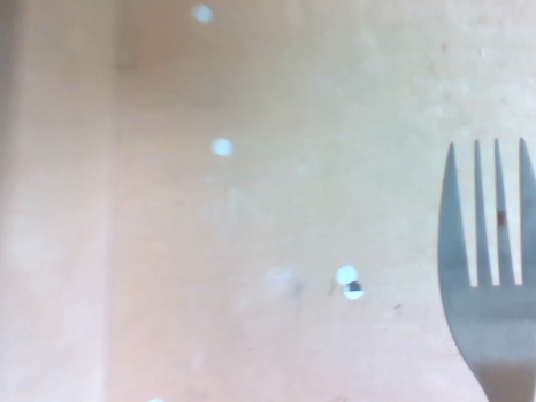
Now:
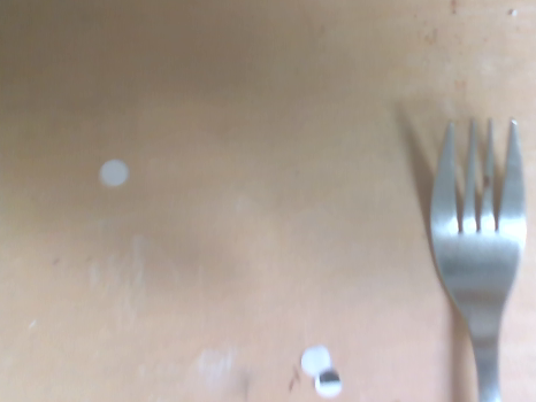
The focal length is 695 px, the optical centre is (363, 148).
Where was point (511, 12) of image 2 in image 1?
[480, 52]
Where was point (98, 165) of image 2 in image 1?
[210, 141]
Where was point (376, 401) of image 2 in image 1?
[386, 304]
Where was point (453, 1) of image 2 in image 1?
[444, 45]
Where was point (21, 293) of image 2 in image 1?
[154, 223]
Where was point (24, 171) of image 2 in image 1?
[162, 144]
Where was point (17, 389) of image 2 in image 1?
[147, 288]
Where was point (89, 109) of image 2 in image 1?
[206, 105]
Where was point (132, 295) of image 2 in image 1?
[228, 227]
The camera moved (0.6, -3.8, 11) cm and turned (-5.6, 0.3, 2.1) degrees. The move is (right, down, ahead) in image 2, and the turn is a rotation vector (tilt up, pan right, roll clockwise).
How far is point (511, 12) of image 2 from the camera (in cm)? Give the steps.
In image 1: (480, 52)
Lens distortion: small
Corrected for the turn = (480, 52) rotated by (5.6, -0.3, -2.1) degrees = (474, -23)
Parallax in x = 474 - 511 = -37 px
Pixels from centre = 474 - 363 = 111 px
Depth = (focal length × move right - pixels from centre × move ahead) / parallax = (695 × 0.6 - 111 × 11) / (-37) = (417 - 1221) / (-37) = -804 / (-37) = 21.7 cm
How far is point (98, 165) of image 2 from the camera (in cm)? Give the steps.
In image 1: (210, 141)
Lens distortion: small
Corrected for the turn = (210, 141) rotated by (5.6, -0.3, -2.1) degrees = (204, 78)
Parallax in x = 204 - 98 = 106 px
Pixels from centre = 204 - 363 = -159 px
Depth = (focal length × move right - pixels from centre × move ahead) / parallax = (695 × 0.6 - (-159) × 11) / 106 = (417 - (-1749)) / 106 = 2166 / 106 = 20.4 cm
